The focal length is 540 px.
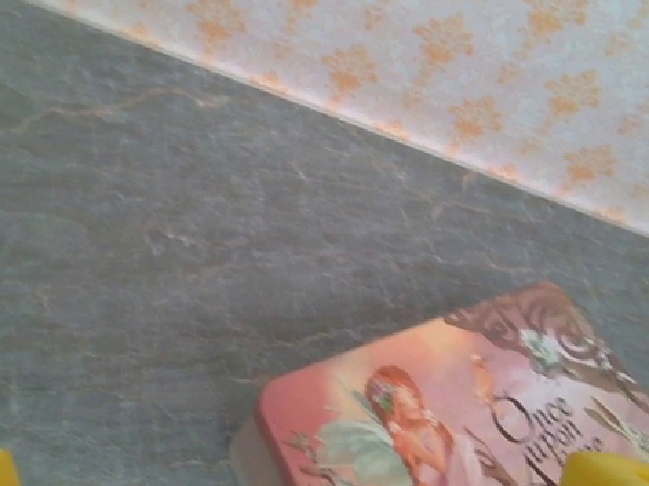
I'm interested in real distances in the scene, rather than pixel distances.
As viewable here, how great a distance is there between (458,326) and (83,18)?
473 mm

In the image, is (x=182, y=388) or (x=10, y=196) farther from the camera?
(x=10, y=196)

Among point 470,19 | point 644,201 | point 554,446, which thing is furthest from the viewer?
point 644,201

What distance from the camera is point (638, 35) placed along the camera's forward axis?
0.520 meters

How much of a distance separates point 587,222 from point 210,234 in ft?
1.403

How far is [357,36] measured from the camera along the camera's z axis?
541 millimetres

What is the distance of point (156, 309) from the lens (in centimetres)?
35.9

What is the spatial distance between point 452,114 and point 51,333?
17.72 inches

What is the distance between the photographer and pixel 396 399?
284 mm

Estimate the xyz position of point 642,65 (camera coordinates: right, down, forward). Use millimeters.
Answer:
(296, -165, 540)

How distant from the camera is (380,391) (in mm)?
283

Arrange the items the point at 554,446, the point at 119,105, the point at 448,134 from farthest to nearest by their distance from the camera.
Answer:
1. the point at 448,134
2. the point at 119,105
3. the point at 554,446

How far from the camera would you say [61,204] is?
0.382m

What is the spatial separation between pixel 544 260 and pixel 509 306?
0.696 feet

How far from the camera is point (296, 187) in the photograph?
0.482 m

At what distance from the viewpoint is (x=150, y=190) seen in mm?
421

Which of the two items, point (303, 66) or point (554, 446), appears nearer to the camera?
point (554, 446)

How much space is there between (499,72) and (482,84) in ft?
0.062

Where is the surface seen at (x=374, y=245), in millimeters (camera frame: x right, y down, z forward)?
(42, 3, 474)

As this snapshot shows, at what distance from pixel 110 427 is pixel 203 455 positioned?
0.057 meters

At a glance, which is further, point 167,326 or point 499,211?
point 499,211

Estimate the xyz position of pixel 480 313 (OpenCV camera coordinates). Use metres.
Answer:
(0.097, 0.045, 0.347)

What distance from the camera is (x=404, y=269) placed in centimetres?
46.9
